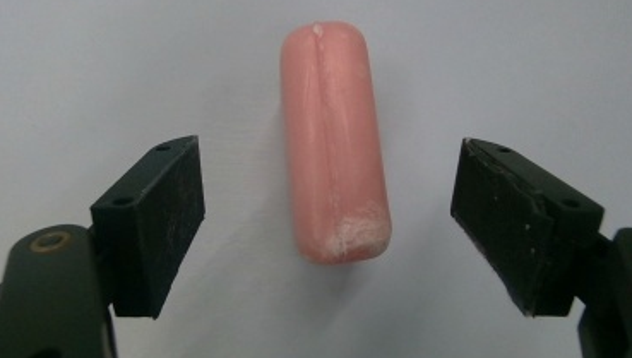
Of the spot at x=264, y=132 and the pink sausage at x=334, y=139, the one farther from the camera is the spot at x=264, y=132.
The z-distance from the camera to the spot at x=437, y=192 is 0.17 m.
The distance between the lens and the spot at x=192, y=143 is 0.10 m.
